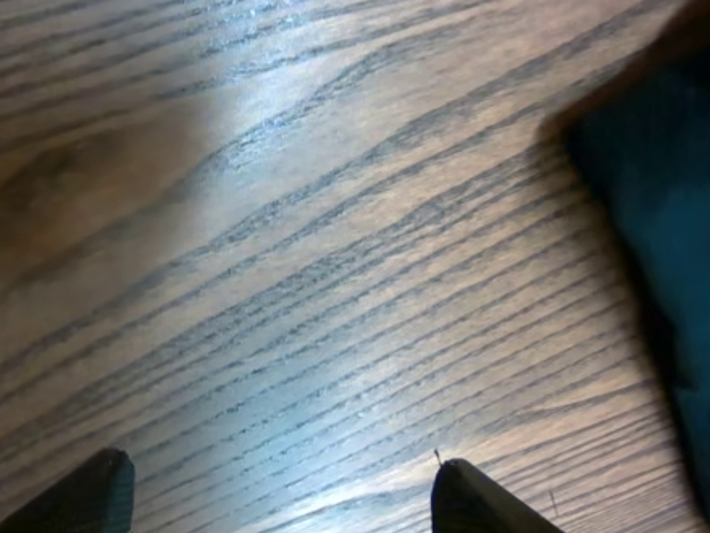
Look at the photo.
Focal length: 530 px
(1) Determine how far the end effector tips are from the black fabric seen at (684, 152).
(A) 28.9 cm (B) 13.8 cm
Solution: (B) 13.8 cm
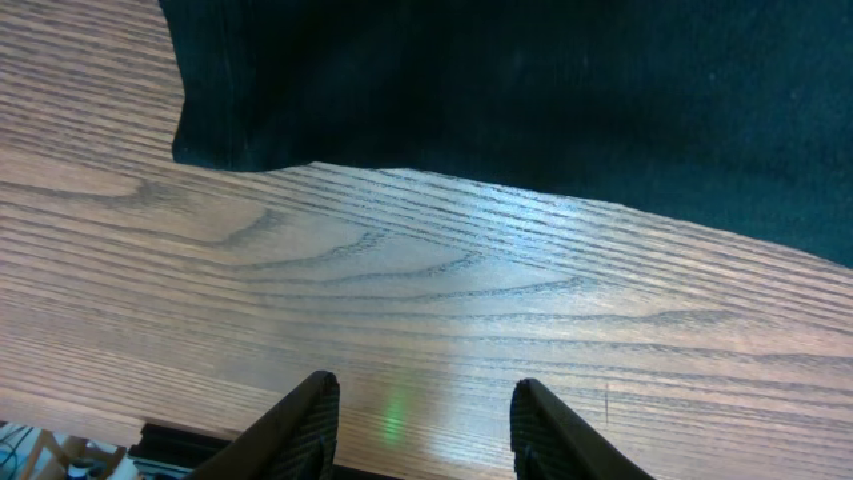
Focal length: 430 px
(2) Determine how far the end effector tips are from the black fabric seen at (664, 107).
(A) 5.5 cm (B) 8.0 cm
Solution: (B) 8.0 cm
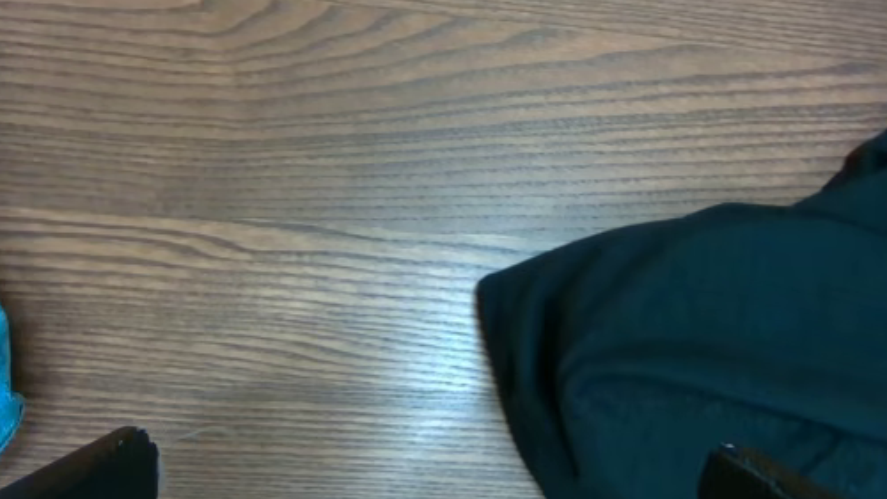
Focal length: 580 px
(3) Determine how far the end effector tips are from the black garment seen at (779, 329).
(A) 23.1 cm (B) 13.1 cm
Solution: (A) 23.1 cm
